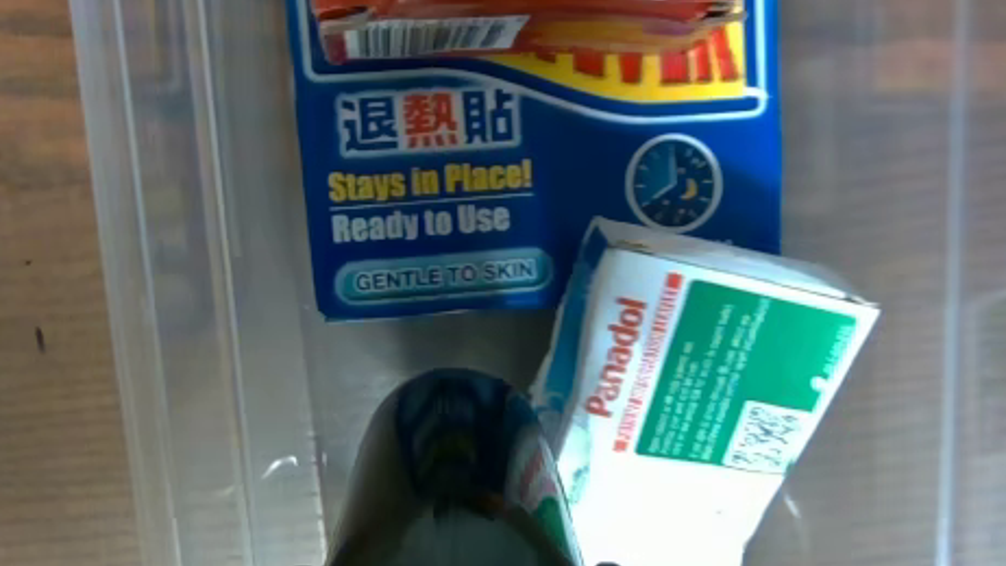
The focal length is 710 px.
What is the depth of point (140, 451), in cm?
18.0
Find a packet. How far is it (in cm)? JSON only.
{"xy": [710, 331], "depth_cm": 12.4}
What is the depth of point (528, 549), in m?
0.08
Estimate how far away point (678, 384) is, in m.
0.13
